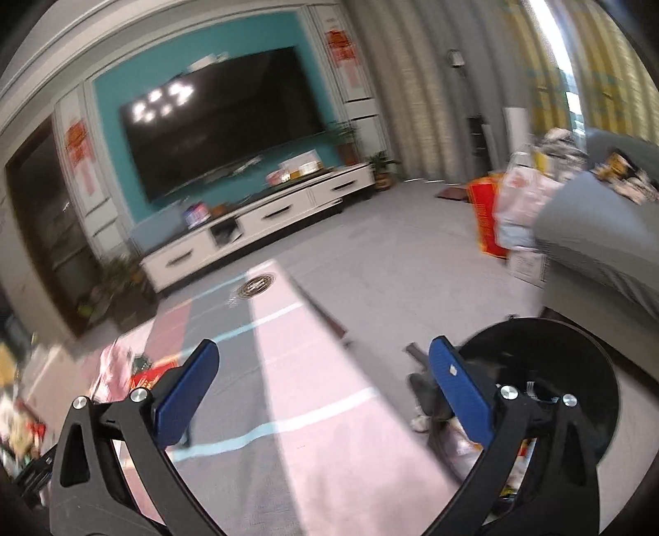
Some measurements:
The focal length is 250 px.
Prompt: For the point at <184, 101> and the point at <155, 341>, whose distance to the camera is larger?
Response: point at <184, 101>

Prompt: For the point at <282, 417> and the point at <284, 244>, whose distance to the camera is larger?
Response: point at <284, 244>

Prompt: For the point at <429, 212> and the point at <477, 293>, whose distance to the camera is larger?
Response: point at <429, 212>

Prompt: For this image, determine the depth of the point at <361, 174>. I need it in centimeters. A rough figure will do.
Response: 213

